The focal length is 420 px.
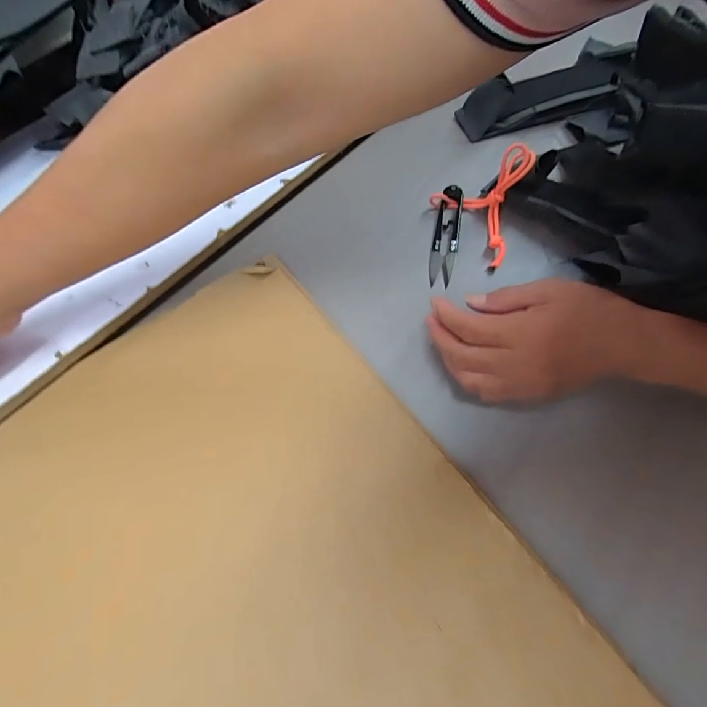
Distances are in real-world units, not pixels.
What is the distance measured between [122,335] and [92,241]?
12.2cm

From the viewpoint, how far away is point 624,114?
400 millimetres

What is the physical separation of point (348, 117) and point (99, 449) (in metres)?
0.298

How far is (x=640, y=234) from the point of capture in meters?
0.288

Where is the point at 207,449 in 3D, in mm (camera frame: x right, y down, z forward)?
(-121, 80, 349)

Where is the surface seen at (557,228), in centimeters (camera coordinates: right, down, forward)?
(16.3, -10.0, 33.8)

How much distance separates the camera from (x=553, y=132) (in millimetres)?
413

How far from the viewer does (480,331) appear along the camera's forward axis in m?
0.264

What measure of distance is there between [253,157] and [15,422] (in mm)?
260

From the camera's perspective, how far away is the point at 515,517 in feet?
0.869

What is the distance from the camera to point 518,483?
27.6 cm

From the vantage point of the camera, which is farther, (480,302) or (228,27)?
(480,302)

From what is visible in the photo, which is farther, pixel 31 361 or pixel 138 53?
pixel 138 53

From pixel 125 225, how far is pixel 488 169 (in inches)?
13.54

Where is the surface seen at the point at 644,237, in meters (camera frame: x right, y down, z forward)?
(0.197, -0.079, 0.286)

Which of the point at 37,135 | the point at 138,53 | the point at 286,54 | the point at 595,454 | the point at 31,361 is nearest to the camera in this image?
the point at 286,54

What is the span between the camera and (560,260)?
0.336 meters

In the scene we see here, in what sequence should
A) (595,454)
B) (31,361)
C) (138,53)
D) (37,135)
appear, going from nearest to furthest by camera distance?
(595,454) < (31,361) < (138,53) < (37,135)

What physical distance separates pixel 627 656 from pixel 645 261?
23.4 centimetres

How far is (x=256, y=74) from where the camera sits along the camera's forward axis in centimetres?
17.4

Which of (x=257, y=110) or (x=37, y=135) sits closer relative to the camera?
(x=257, y=110)

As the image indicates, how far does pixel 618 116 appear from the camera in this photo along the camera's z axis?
0.404 meters

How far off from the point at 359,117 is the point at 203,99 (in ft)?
0.223
